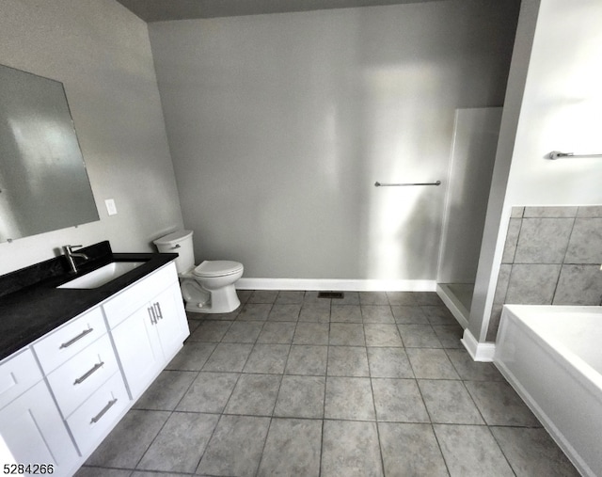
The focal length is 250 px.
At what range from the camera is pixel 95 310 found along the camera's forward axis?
1220 millimetres

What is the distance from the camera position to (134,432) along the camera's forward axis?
1.36 metres

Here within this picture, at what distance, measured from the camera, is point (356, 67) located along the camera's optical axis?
215cm

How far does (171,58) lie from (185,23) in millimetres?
307

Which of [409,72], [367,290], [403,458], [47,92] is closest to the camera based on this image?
[403,458]

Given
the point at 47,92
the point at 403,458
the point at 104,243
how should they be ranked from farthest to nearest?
the point at 104,243, the point at 47,92, the point at 403,458

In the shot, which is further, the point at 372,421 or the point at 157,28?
the point at 157,28

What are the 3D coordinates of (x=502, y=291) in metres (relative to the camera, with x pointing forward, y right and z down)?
(1.60, 1.28, 0.33)

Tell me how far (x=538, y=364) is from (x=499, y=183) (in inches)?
39.9

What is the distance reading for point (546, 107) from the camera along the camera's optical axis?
129cm

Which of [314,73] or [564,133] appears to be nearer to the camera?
[564,133]

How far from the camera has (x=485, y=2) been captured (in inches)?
76.7

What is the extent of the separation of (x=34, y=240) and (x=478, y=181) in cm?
327

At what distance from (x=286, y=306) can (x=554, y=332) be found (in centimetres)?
193

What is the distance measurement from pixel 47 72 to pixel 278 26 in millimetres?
1673

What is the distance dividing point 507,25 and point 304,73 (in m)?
1.63

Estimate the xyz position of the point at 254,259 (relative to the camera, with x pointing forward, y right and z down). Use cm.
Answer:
(276, -51, 23)

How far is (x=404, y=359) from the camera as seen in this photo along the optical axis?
1.78 m

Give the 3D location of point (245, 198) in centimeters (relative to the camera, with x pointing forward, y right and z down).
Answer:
(256, -56, -41)

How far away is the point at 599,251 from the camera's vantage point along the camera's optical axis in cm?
146

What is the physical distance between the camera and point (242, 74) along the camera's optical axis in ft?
7.43

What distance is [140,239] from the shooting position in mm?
2123

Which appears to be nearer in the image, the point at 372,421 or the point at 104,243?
the point at 372,421
